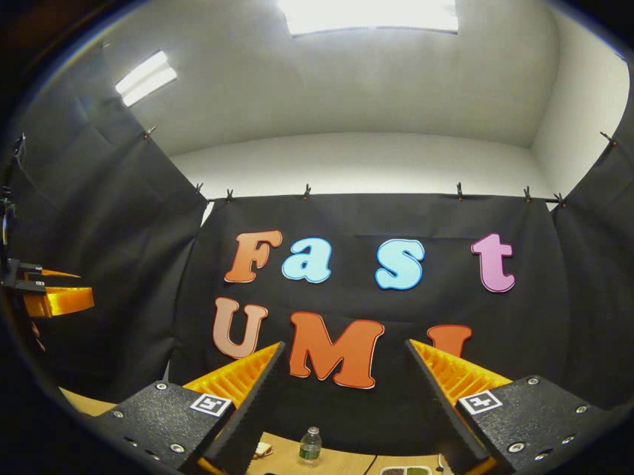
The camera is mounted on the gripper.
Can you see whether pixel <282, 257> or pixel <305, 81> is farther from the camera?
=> That's pixel <305, 81>.
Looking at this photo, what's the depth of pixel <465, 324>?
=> Roughly 0.59 meters from the viewpoint.
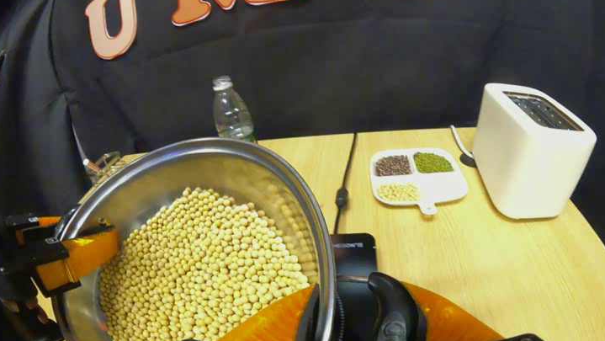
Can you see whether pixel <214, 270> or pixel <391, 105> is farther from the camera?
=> That's pixel <391, 105>.
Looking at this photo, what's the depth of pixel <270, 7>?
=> Roughly 0.51 meters from the viewpoint.
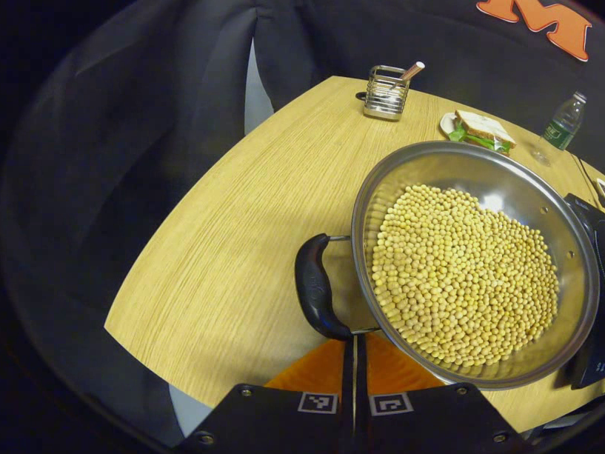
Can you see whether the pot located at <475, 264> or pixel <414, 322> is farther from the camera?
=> That's the pot located at <475, 264>.
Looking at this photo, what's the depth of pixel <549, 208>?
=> Roughly 0.16 meters from the viewpoint.
